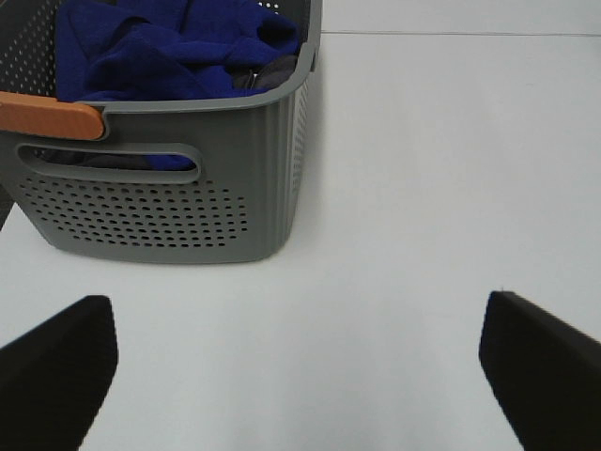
fingertip distance (the deep-blue towel near (160, 52)) = 14 in.
the grey perforated basket near (169, 221) forward distance from tips along the tool axis = 9 in.
left or right from the jaws to the grey perforated basket near (169, 221) = Left.
